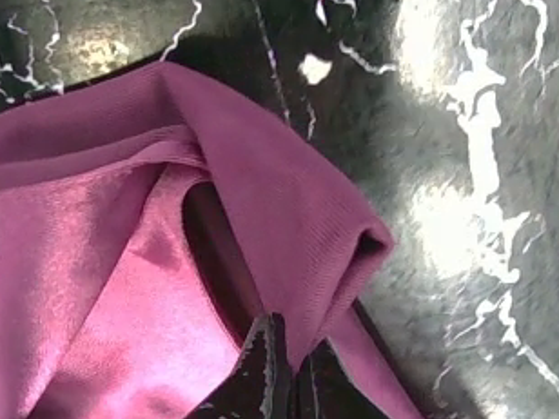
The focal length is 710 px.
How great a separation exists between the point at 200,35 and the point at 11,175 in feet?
0.170

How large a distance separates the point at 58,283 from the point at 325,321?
70 mm

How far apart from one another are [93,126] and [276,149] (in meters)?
0.049

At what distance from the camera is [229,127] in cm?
14.4

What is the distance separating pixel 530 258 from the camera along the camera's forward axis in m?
0.178

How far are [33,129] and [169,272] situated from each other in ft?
0.149

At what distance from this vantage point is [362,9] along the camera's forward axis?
0.156 metres

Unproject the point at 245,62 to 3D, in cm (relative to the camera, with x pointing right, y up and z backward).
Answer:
(-0.7, 3.3, -16.2)

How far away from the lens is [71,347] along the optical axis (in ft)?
0.610

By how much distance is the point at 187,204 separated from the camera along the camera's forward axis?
167 millimetres

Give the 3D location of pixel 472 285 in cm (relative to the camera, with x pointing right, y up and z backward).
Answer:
(5.0, -2.0, -18.2)

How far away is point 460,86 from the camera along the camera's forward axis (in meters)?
0.162

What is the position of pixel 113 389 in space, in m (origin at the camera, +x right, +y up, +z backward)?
(-0.045, -0.049, -0.192)

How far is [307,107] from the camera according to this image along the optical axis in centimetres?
16.5

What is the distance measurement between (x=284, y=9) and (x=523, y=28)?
0.053 m

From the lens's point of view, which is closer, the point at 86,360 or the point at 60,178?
the point at 60,178

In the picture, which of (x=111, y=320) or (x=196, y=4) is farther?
(x=111, y=320)

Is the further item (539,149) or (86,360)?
(86,360)

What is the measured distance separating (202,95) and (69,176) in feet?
0.110

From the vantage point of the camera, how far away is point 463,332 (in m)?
0.187

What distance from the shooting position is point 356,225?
0.125 m
